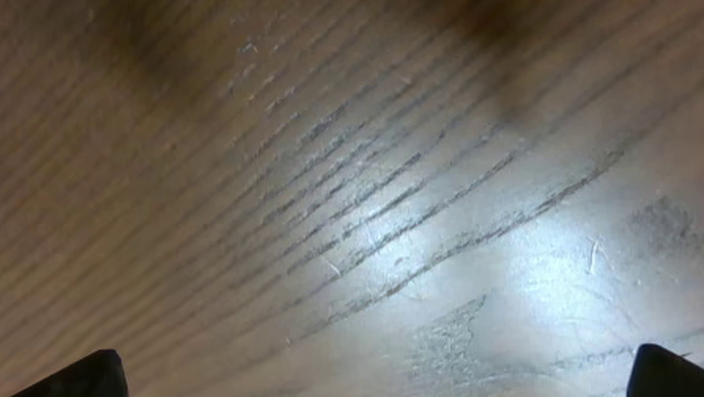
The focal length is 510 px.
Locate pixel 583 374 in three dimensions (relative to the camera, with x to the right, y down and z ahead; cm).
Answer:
(7.4, 5.6, 15.9)

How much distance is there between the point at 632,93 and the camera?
119 millimetres

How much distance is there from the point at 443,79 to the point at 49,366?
0.17m

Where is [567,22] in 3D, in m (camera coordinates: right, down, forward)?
(0.049, -0.040, 0.114)

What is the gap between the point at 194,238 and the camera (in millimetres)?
151

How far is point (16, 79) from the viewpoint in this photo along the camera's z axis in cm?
13.4

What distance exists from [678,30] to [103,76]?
0.452ft

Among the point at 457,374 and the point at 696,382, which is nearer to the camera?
the point at 696,382

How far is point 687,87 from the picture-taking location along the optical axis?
4.60 inches

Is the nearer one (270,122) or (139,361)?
(270,122)

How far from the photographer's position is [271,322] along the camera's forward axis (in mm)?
162

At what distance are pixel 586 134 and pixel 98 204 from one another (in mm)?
134

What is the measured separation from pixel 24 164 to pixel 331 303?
0.10 meters

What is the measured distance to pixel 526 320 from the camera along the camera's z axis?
152 millimetres

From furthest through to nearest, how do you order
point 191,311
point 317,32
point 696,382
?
point 191,311, point 317,32, point 696,382

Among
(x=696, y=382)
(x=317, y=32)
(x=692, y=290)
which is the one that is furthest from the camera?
(x=692, y=290)

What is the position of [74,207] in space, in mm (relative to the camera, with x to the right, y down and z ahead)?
(-80, 2, 150)

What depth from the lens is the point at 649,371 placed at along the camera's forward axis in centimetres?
8.6

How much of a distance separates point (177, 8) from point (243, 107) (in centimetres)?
2.7

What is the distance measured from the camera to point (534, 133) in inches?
4.96

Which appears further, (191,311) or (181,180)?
(191,311)

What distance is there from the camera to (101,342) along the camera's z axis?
0.17 meters
